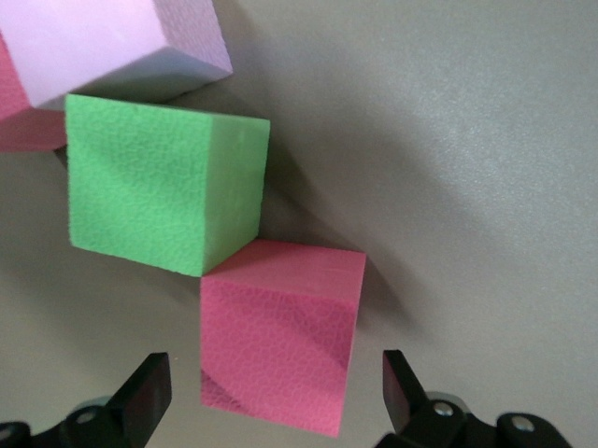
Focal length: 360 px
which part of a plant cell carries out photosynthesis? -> the chloroplasts carry out photosynthesis.
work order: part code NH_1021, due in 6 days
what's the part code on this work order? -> the part code is NH_1021.
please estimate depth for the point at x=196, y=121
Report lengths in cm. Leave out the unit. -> 12.3
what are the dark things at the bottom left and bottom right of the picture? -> they're the black fingers of the gripper, with screws in them.
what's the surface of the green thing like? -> it has a slightly bumpy, pebbled texture, like foam.
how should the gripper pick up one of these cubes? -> gently, on two opposite sides
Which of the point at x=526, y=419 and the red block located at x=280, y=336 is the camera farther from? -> red block located at x=280, y=336
